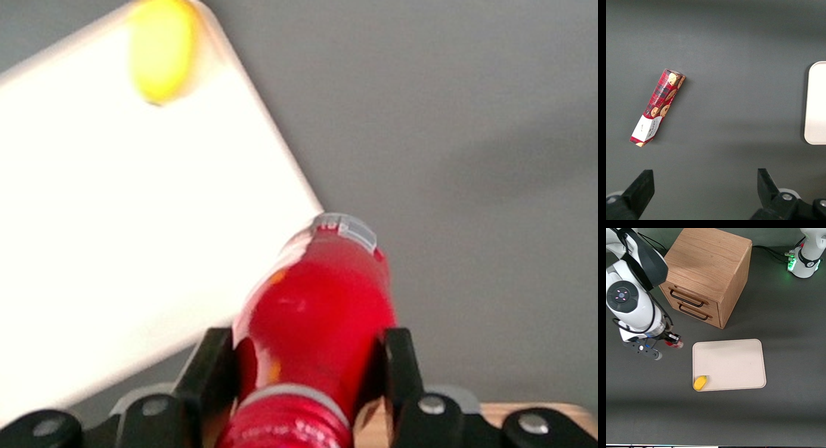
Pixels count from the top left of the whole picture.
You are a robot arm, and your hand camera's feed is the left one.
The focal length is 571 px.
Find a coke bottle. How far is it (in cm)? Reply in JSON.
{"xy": [307, 333], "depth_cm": 13.4}
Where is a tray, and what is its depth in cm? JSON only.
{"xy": [48, 221], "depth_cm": 47.7}
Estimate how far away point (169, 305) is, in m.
0.49
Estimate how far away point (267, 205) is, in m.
0.48
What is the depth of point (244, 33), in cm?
45.4
